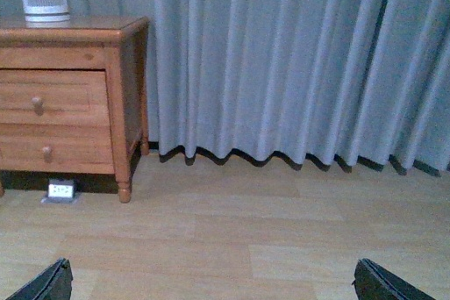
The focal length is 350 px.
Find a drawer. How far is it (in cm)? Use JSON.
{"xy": [8, 96], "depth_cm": 90.8}
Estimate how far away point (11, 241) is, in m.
0.947
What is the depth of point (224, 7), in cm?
104.6
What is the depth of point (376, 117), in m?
1.191
